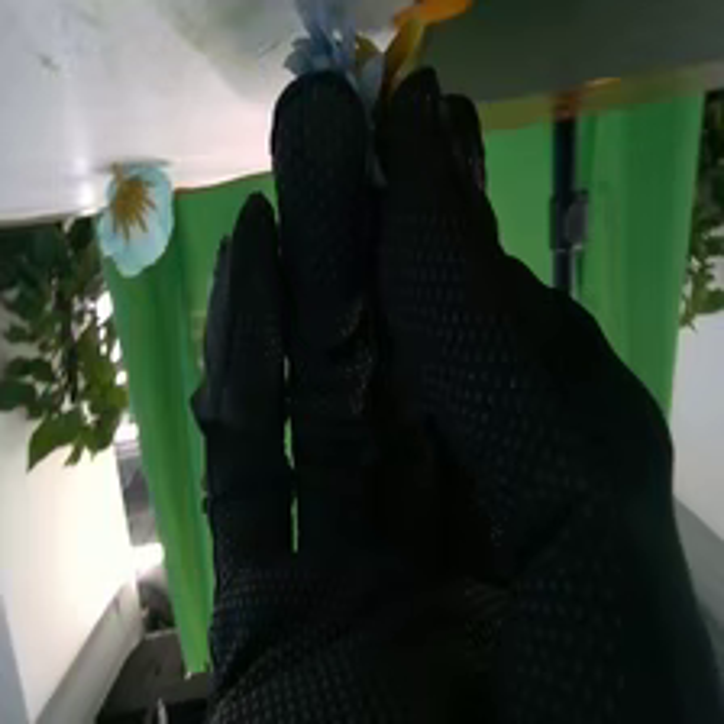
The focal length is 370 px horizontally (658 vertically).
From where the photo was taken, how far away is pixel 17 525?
2.440m

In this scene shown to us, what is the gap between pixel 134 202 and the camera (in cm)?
17.4

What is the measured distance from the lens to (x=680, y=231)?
1.177 m

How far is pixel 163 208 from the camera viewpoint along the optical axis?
0.184m

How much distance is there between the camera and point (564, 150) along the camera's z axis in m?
0.347

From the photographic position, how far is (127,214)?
6.79 inches
